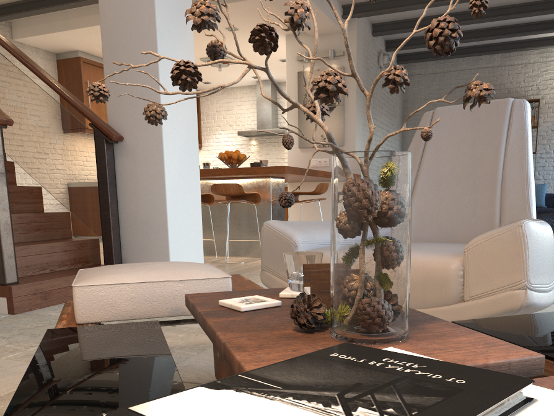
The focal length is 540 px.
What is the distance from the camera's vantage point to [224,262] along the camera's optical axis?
5.32 meters

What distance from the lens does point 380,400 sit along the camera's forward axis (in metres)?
0.36

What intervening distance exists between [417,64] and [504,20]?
2391mm

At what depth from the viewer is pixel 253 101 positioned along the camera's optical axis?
1111 cm

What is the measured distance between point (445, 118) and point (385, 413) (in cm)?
228

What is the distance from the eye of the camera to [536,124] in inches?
368

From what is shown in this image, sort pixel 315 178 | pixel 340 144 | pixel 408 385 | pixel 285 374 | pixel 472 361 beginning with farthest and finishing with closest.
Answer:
1. pixel 340 144
2. pixel 315 178
3. pixel 472 361
4. pixel 285 374
5. pixel 408 385

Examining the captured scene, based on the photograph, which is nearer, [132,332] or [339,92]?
[339,92]

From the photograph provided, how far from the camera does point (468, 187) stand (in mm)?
2263

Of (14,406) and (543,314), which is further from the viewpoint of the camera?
(543,314)

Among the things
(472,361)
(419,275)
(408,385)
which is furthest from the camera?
(419,275)

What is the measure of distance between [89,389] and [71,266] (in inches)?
123

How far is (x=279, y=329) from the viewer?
0.88 metres

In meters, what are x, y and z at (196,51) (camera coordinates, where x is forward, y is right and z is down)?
(8.68, -1.20, -2.30)

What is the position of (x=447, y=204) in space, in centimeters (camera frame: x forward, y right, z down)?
(230, 72, -1)

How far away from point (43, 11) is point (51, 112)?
12.3ft

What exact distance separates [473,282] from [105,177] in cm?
289

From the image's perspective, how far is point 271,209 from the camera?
18.8 feet

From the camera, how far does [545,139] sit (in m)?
9.58

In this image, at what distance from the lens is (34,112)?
4.09 metres

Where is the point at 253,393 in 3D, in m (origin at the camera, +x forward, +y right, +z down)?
(0.38, -0.02, 0.13)

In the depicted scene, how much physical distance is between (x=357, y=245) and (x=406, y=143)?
33.2 ft

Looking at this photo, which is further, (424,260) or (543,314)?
(424,260)
